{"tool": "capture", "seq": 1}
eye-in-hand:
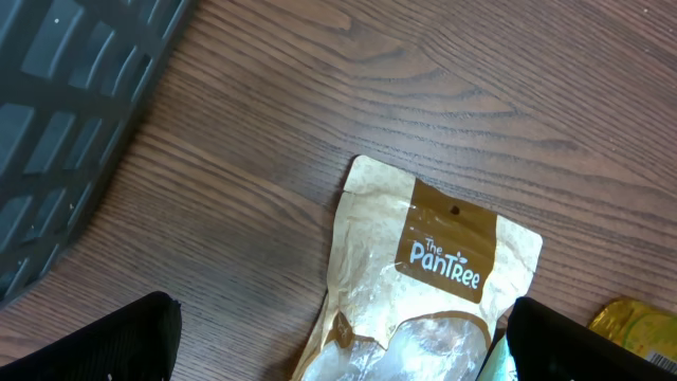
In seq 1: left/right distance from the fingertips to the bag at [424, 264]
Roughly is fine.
5 cm to the right
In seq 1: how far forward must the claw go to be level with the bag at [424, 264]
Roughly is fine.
10 cm
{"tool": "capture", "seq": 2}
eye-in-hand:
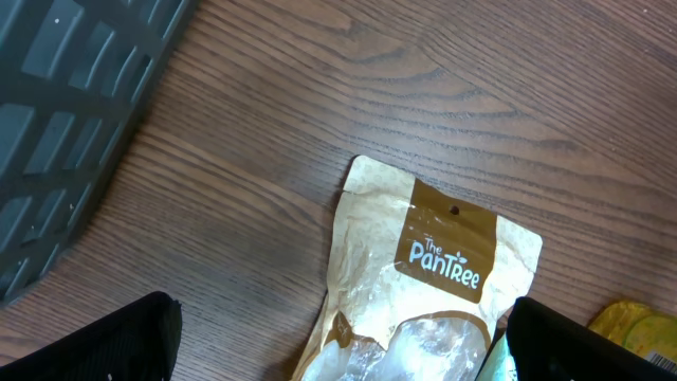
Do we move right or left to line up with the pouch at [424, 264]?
Right
